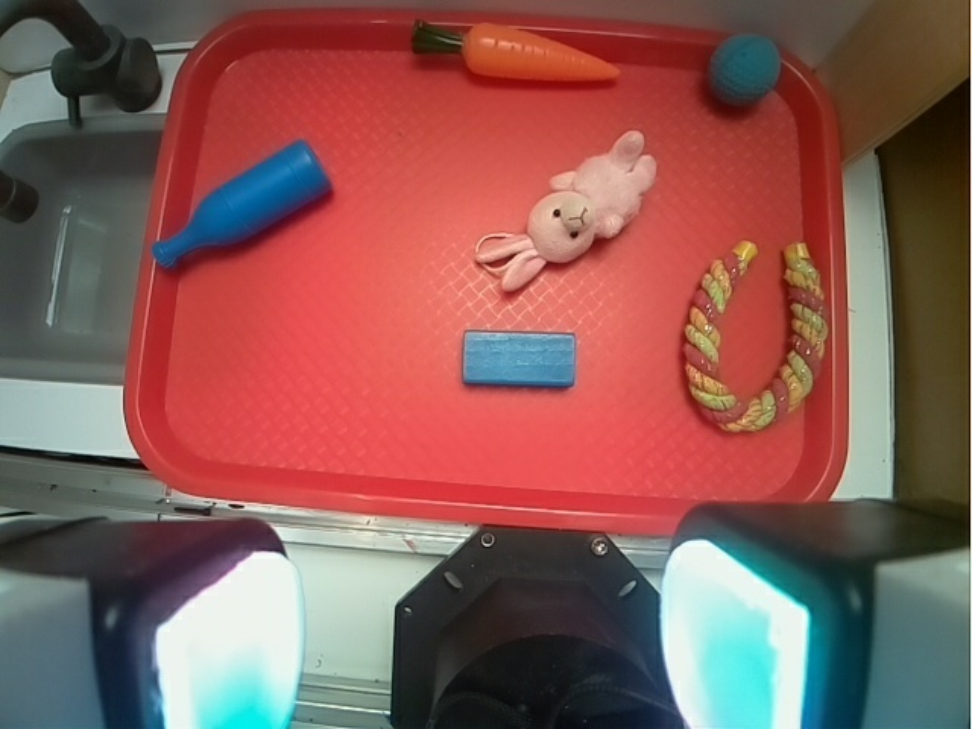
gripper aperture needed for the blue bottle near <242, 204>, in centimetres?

That'd be about 3.1 cm.

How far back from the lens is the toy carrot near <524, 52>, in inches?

The camera is 11.5 in from the toy carrot near <524, 52>.

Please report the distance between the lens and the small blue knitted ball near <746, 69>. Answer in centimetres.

27.7 cm.

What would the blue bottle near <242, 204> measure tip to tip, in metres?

Estimated 0.114 m.

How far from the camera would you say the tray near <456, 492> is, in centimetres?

Maybe 28.6 cm.

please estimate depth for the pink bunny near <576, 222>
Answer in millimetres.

The pink bunny near <576, 222> sits about 263 mm away.

